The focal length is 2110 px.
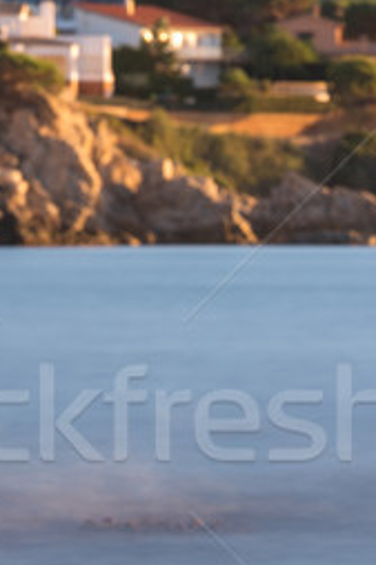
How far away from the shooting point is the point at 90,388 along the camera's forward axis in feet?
136

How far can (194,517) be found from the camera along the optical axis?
21.1m

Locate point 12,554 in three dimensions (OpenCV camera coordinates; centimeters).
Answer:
(-148, 230, 1768)

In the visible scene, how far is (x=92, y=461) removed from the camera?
26290 mm

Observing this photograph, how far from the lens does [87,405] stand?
36.6 m

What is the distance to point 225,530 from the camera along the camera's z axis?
66.4 feet

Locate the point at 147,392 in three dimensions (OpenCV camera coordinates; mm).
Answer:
(-776, 2140, 40954)

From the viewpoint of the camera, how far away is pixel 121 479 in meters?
24.5

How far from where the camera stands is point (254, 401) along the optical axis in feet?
130

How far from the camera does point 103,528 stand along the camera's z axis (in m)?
19.8

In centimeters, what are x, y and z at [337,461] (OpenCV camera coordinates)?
(195, 234, 2751)

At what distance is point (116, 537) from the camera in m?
19.2
